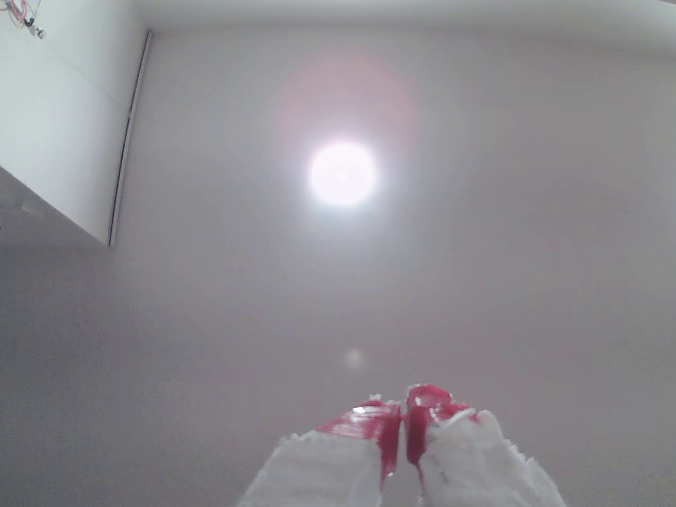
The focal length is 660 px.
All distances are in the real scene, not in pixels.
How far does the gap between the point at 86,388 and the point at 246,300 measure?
366 mm

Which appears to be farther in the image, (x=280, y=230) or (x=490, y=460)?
(x=280, y=230)

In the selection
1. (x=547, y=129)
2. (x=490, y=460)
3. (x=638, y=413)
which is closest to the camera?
(x=490, y=460)

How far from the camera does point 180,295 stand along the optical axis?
118.7cm

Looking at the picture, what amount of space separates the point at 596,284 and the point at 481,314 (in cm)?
22.9

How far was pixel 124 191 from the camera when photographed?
124.2 cm

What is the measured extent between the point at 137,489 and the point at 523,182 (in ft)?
3.056

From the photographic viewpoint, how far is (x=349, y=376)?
1134 millimetres

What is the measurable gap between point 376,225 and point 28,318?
0.726 metres

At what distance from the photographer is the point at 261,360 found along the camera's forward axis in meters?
1.151

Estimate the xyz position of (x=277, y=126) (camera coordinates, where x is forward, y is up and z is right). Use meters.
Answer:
(1.246, 0.247, -0.116)

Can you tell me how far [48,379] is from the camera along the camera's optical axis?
117.1 centimetres

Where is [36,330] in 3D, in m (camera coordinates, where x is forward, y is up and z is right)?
(1.195, -0.152, -0.613)

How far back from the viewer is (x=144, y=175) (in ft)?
4.086

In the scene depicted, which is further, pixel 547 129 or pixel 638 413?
pixel 547 129

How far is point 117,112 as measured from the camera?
3.689 ft

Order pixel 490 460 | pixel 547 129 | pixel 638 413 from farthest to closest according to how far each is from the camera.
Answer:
pixel 547 129, pixel 638 413, pixel 490 460

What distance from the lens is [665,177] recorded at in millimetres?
1171

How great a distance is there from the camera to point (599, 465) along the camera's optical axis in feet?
3.490

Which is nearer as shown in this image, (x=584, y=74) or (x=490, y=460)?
(x=490, y=460)

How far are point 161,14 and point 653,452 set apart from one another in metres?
1.313

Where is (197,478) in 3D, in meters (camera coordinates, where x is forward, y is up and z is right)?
(1.112, -0.409, -0.257)

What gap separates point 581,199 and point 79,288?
3.238ft
